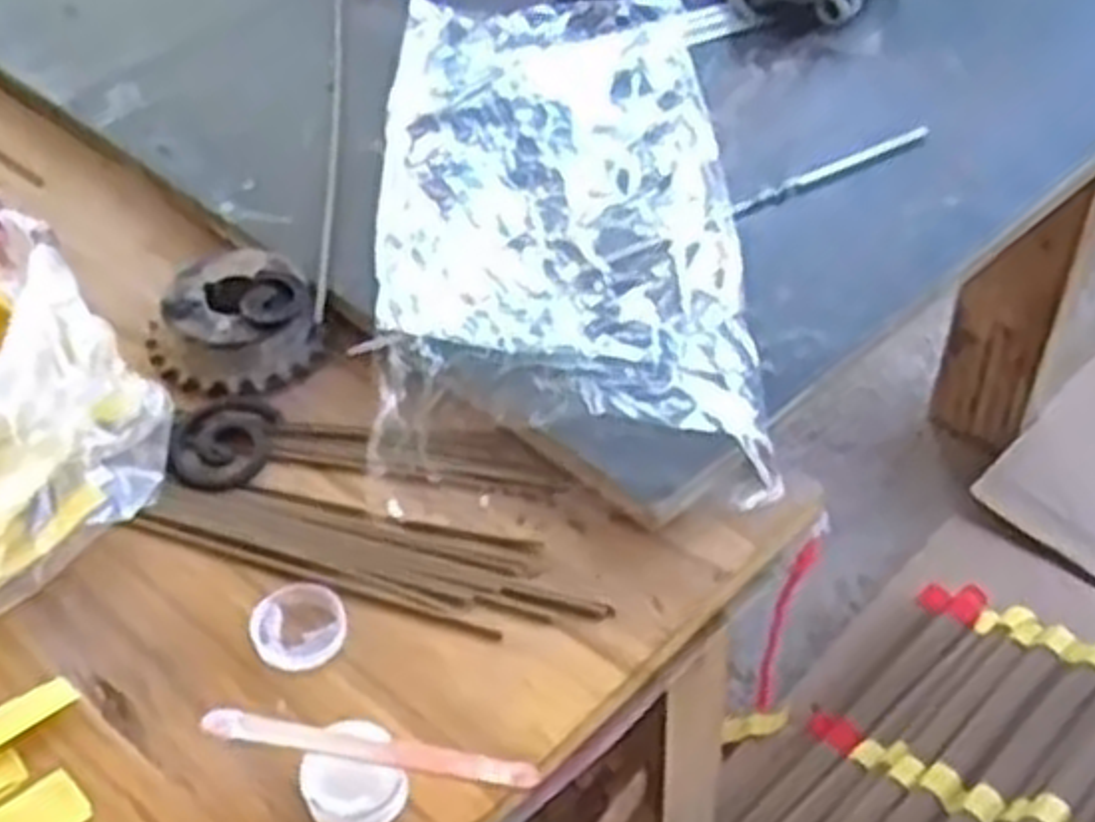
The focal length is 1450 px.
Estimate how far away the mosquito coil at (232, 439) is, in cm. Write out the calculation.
Opposite edges: (170, 446), (275, 446)
Actual span ≈ 4.7 cm
Span in the image = 275 - 170 = 105 px
Distance = focal length * actual span / span in the image = 1450 * 4.7 / 105 = 64.9 cm
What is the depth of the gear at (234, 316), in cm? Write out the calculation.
Opposite edges: (149, 325), (322, 325)
Actual span ≈ 8.2 cm
Span in the image = 322 - 149 = 173 px
Distance = focal length * actual span / span in the image = 1450 * 8.2 / 173 = 68.7 cm
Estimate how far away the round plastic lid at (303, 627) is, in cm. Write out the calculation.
Opposite edges: (247, 627), (348, 627)
Actual span ≈ 4.1 cm
Span in the image = 348 - 247 = 101 px
Distance = focal length * actual span / span in the image = 1450 * 4.1 / 101 = 58.9 cm
